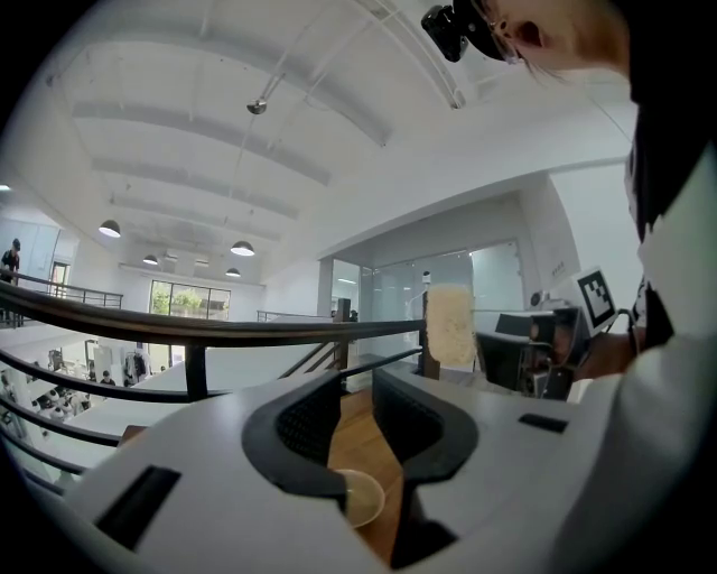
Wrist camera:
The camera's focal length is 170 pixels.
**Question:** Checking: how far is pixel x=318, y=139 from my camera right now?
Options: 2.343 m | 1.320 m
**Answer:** 2.343 m

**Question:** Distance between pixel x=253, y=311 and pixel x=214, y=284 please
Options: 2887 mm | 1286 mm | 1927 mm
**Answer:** 1927 mm

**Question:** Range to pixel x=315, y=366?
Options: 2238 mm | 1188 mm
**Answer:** 2238 mm

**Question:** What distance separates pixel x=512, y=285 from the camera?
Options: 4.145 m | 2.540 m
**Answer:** 2.540 m

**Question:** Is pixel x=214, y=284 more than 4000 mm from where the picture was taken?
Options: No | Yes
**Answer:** Yes

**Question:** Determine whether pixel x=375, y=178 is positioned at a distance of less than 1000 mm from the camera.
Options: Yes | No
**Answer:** No

